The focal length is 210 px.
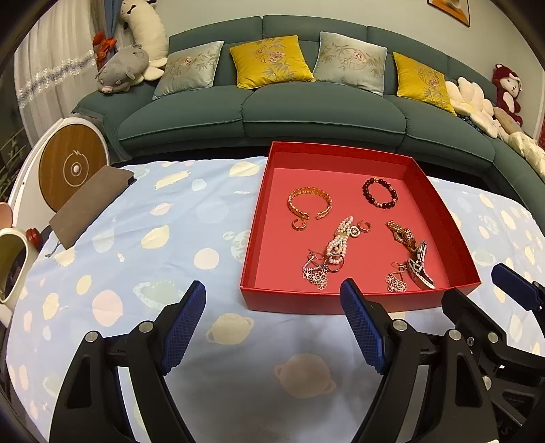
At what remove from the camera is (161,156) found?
1027 millimetres

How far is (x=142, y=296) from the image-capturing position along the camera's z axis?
194mm

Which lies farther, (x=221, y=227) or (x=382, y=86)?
(x=382, y=86)

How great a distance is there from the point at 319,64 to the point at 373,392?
1.361 m

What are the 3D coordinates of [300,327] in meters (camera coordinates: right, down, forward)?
(0.024, 0.090, 0.176)

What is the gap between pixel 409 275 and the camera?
201 millimetres

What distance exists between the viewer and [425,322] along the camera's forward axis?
16.3 centimetres

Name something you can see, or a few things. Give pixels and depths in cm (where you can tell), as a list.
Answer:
- pearl bracelet (338, 244)
- brown notebook (90, 204)
- gold cuff bracelet (309, 201)
- green sofa (272, 112): 75.2 cm
- red tray (262, 218)
- dark bead bracelet (380, 192)

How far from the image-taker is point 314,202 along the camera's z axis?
284mm

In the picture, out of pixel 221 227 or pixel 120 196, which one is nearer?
pixel 221 227

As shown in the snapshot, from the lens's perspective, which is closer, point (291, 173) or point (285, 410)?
point (285, 410)

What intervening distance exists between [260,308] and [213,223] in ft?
0.439

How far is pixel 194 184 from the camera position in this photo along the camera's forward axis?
0.324 metres

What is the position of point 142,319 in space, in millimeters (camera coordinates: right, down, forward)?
(-138, 95, 177)

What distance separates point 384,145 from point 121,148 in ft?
4.423

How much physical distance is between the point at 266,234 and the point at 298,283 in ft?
0.233

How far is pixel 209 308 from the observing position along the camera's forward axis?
19.0cm

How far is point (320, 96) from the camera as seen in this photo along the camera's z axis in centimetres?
76.2
